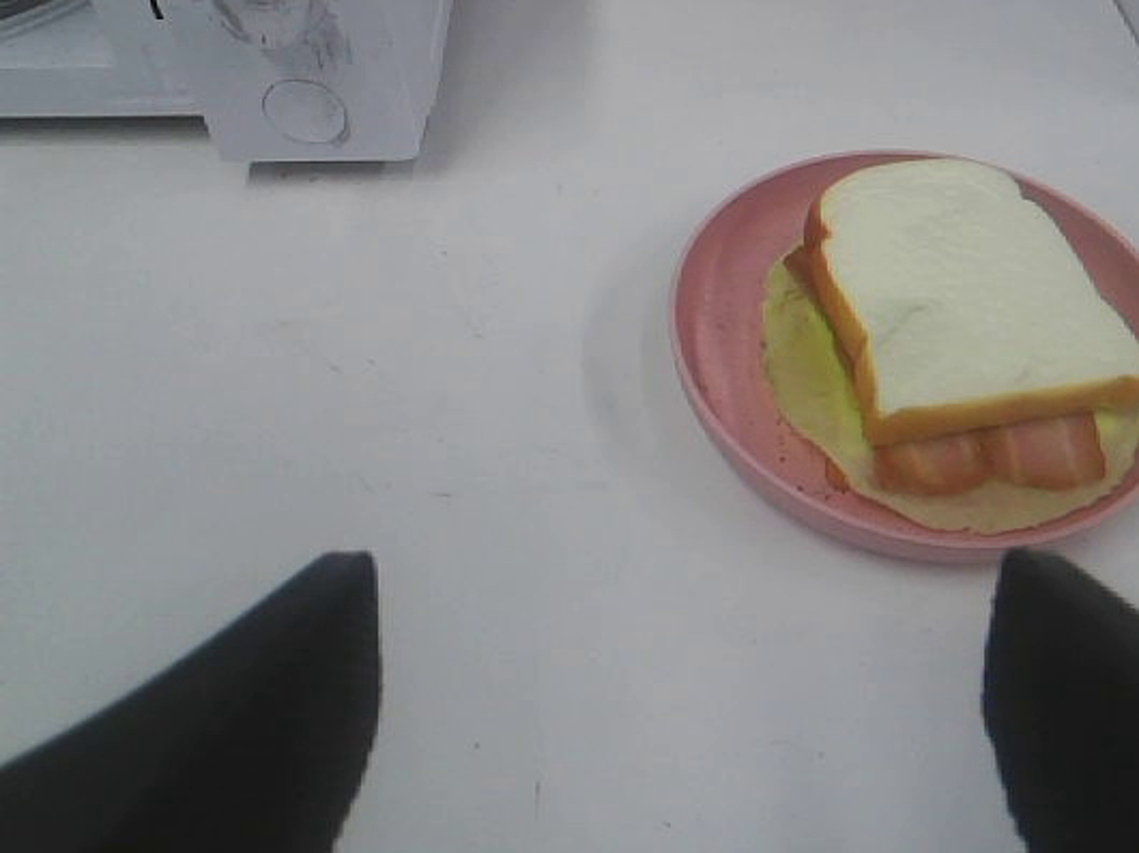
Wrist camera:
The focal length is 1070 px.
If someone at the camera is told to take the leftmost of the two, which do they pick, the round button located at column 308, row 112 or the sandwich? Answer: the round button
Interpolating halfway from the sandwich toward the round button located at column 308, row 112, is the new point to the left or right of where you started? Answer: left
